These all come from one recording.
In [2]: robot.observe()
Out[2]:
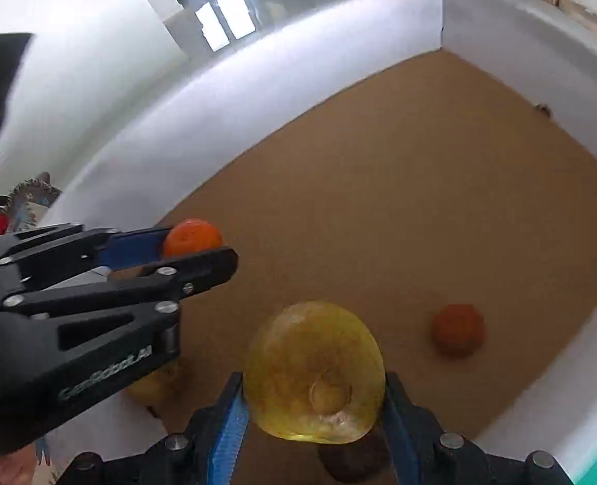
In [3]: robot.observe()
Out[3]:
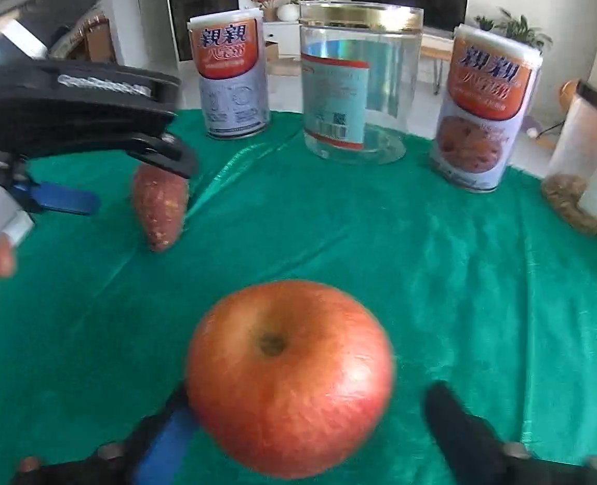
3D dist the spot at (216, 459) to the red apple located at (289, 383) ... 6.6 cm
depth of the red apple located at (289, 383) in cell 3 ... 7.1 cm
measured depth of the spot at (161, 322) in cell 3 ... 14.9 cm
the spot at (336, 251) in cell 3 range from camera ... 17.7 cm
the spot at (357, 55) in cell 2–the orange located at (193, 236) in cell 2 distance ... 21.7 cm
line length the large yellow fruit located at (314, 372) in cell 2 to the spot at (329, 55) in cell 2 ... 24.4 cm
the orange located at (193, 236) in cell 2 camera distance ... 14.8 cm
